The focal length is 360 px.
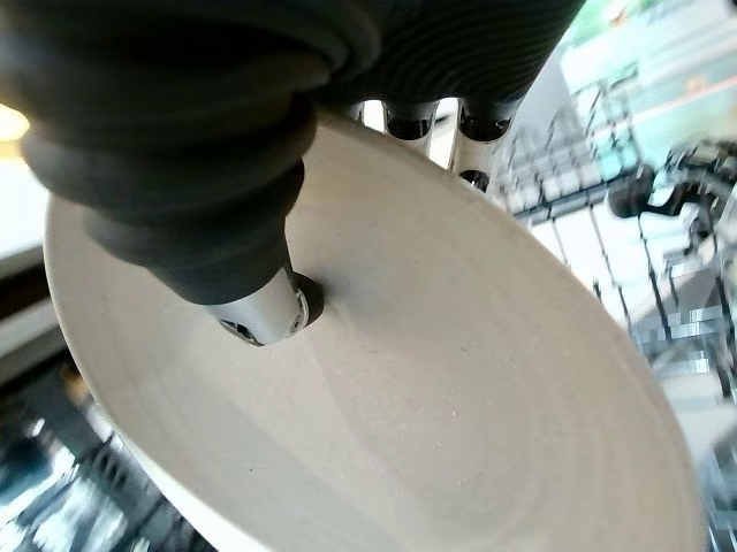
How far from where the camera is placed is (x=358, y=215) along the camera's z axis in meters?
0.10

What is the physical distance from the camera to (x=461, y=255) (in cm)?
8.4

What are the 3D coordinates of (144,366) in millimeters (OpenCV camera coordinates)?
(-97, 34, 171)

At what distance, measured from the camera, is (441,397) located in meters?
0.13

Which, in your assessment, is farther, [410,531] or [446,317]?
[410,531]

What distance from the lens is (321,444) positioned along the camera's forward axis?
167mm

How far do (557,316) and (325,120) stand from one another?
2.56 inches

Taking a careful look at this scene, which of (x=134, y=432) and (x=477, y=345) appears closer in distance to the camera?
(x=477, y=345)

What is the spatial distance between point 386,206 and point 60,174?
6.1cm

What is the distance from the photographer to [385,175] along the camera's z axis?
8.0cm

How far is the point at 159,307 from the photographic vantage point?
16.1cm

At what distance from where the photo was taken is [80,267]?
0.14 metres

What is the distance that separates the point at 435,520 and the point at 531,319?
0.358ft

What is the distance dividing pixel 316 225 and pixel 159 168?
0.197ft

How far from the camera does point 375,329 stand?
0.422 feet

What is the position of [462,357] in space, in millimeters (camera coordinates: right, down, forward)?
(33, 19, 110)

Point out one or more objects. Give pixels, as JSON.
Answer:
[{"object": "plate", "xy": [460, 403]}]

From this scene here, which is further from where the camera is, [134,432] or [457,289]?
[134,432]
